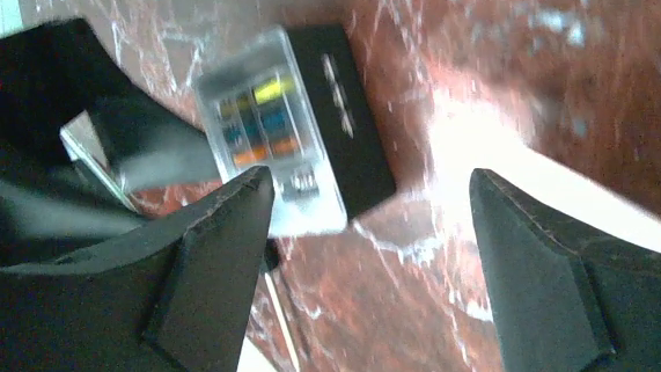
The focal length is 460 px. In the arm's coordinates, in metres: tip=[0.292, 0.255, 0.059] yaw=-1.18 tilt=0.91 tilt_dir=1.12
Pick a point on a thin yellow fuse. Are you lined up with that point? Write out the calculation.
Thin yellow fuse: at (273, 88)
Spot straight below the gripper: (439, 142)
Error right in the image ≈ -0.061 m
Error up in the image ≈ 0.019 m
Image right, in the arm's axes = (cos(yaw), sin(yaw)) = (cos(-1.18), sin(-1.18)) = (0.381, -0.925)
Image up, in the arm's axes = (-sin(yaw), cos(yaw)) = (0.925, 0.381)
Move = error right × image right + error up × image up = -0.061 × (0.381, -0.925) + 0.019 × (0.925, 0.381) = (-0.006, 0.064) m
Target = tip + move = (0.292, 0.255) + (-0.006, 0.064) = (0.286, 0.319) m
Length of the move = √((-0.006)² + 0.064²) = 0.064 m
Lined up (within 0.02 m)? 0.064 ≥ 0.02, so no
